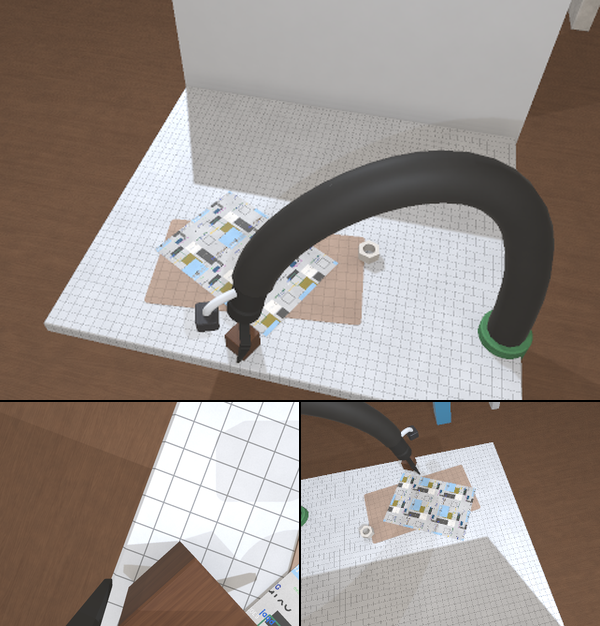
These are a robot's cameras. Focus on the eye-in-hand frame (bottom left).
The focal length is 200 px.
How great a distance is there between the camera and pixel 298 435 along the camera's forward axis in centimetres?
11.8

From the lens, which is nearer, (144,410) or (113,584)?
(113,584)

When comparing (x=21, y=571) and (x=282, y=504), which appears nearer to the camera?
(x=282, y=504)

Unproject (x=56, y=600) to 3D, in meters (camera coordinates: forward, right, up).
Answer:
(0.957, -0.458, -0.424)

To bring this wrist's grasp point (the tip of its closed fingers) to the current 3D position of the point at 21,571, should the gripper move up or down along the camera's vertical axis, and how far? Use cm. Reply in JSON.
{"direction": "down", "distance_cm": 24.5}

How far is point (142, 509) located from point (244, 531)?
6.4cm

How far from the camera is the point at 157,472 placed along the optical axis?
0.391ft

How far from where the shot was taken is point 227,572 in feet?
0.395

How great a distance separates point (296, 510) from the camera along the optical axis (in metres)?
0.119

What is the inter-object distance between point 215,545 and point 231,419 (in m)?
0.077

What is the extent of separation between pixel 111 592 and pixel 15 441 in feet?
3.616

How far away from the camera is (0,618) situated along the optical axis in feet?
3.148

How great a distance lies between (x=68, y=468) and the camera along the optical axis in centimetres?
94.2

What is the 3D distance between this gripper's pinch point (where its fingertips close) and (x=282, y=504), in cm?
6.7

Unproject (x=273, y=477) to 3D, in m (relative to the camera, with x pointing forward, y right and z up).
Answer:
(0.119, 0.075, 0.022)

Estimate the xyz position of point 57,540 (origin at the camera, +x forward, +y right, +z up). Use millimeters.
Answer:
(950, -446, -126)

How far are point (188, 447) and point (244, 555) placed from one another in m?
0.075

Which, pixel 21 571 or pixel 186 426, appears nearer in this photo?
pixel 186 426

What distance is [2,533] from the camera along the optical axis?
0.950 m

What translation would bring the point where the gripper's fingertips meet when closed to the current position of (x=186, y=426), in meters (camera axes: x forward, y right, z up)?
(0.016, -0.010, 0.090)

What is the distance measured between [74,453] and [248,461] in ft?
3.144

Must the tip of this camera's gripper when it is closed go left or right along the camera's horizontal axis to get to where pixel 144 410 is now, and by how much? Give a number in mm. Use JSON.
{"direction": "left", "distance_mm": 53}

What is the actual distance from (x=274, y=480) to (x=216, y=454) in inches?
1.53

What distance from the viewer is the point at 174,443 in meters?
0.119

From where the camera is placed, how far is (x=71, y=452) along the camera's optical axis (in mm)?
940
